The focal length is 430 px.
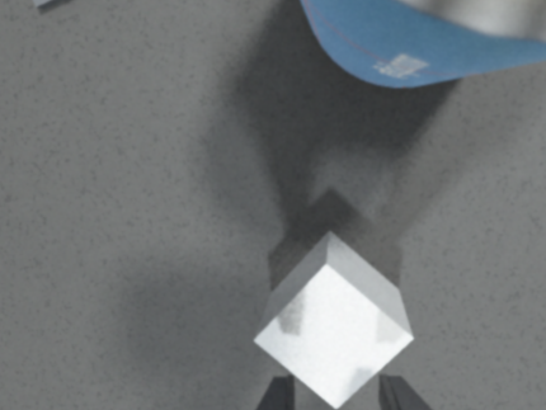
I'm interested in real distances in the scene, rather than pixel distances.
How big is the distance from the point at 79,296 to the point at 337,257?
0.372ft

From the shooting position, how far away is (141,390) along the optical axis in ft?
0.632

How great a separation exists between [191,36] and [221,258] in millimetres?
84

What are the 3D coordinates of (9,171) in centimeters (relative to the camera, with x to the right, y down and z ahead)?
(-10.5, -1.3, 17.8)

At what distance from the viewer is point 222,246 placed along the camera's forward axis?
0.171 m

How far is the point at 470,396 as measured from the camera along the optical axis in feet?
0.557

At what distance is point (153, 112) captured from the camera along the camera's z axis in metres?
0.163

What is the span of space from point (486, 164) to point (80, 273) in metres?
0.164

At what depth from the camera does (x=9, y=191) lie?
180 mm

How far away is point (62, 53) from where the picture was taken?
0.534 ft

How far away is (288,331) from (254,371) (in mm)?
56

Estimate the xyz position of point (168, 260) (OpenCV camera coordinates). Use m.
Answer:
(-0.042, 0.022, 0.176)

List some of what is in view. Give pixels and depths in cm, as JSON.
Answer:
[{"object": "cube", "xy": [334, 321], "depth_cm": 13.3}]

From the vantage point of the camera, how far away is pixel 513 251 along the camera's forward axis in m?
0.154

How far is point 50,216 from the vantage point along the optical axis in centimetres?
17.9
